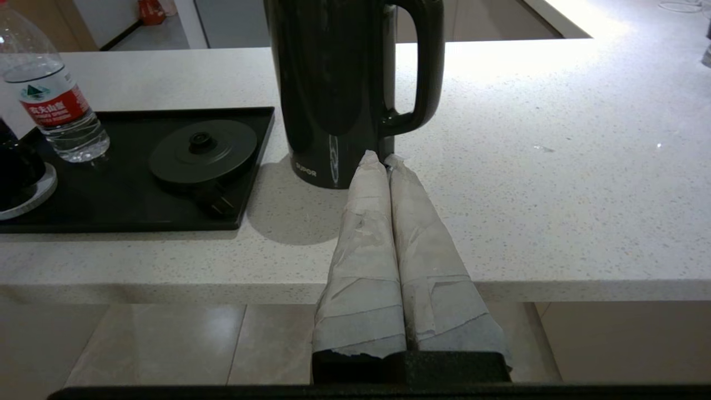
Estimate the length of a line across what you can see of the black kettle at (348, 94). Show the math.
Physical size ~ 16.4 cm
Opposite edges: (280, 94), (440, 94)
Apparent size = 440 - 280 = 160 px
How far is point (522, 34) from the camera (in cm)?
117.8
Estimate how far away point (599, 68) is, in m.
0.62
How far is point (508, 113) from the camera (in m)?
0.54
